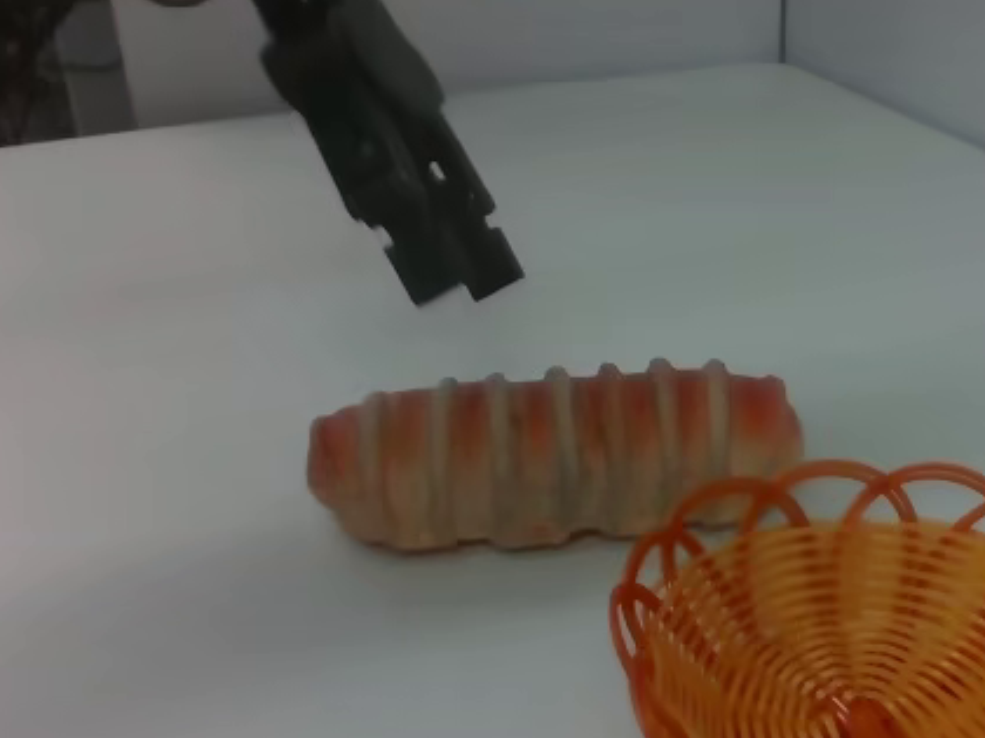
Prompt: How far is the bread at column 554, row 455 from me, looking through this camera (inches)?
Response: Around 15.9 in

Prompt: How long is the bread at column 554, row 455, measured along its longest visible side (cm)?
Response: Around 14.4 cm

